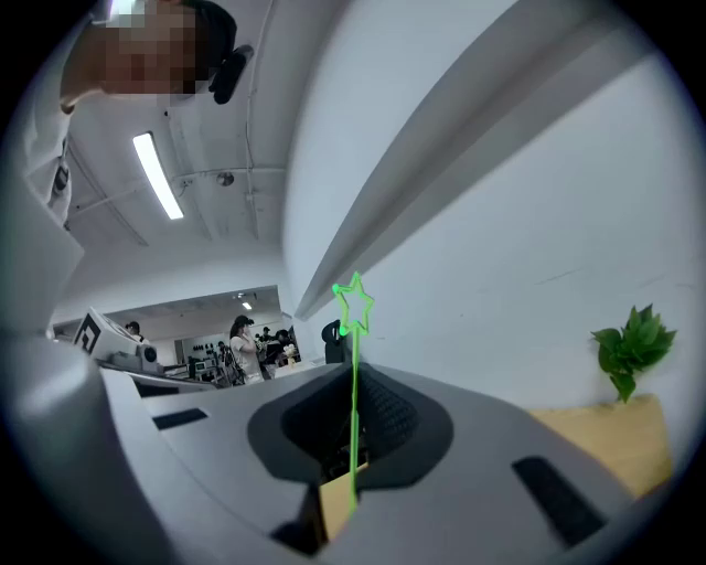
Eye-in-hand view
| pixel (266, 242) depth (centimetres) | 325.6 |
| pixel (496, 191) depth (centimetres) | 29.4 |
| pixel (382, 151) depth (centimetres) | 38.2 |
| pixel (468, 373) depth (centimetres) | 41.8 |
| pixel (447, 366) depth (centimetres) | 48.6 |
